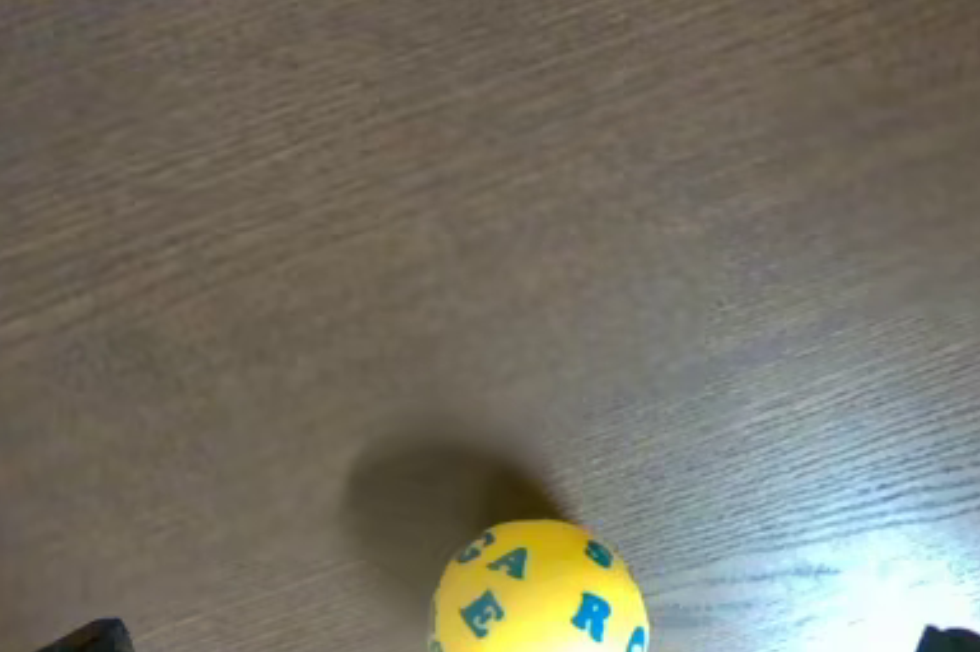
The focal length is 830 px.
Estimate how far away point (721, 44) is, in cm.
26.7
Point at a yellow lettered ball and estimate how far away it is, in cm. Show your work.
Location: (538, 622)
Edges: (431, 630), (647, 630)
Span in pixels = 647 - 431 = 216 px
Real span ≈ 6.3 cm
Distance from the camera = focal length · real span / span in pixels = 830 · 6.3 / 216 = 24.2 cm
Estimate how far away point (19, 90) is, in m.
0.248
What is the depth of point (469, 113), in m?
0.263
